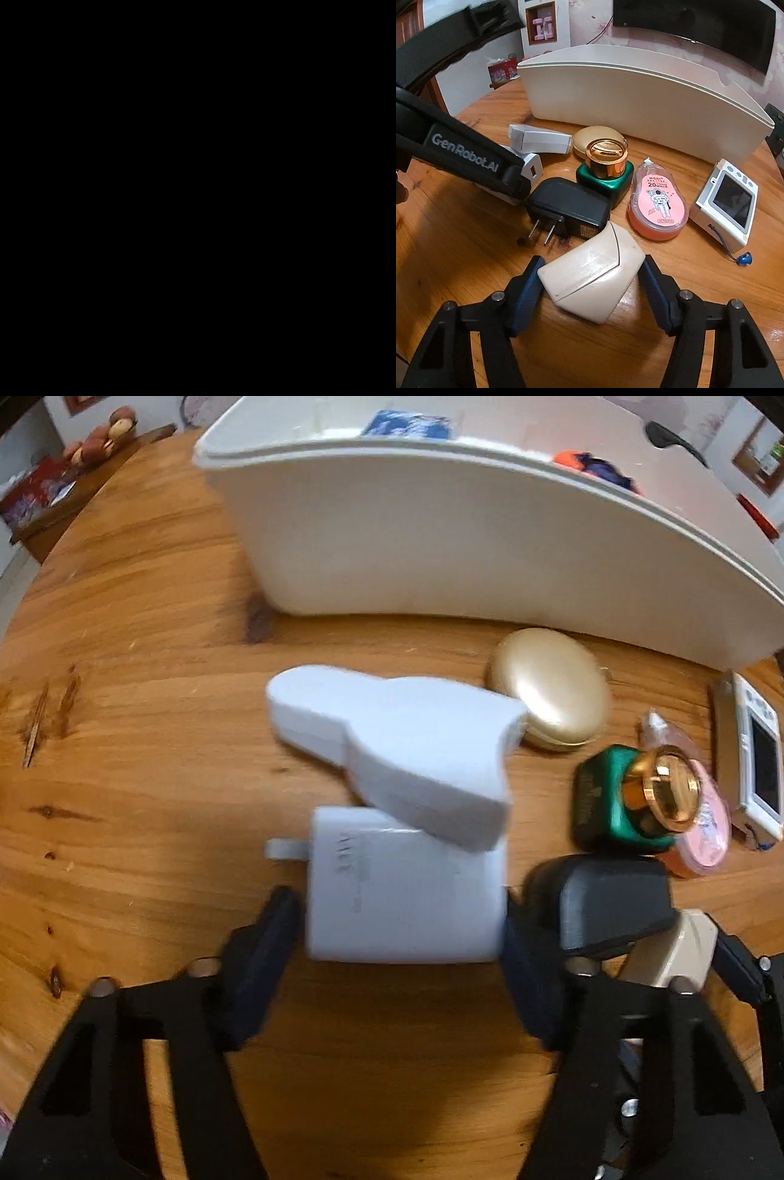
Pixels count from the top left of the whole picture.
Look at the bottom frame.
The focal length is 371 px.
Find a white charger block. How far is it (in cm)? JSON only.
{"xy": [404, 886], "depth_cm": 9.7}
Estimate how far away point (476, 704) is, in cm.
11.0
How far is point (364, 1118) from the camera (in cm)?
10.4
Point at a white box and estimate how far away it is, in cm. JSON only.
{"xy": [406, 752], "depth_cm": 9.2}
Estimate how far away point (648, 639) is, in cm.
14.0
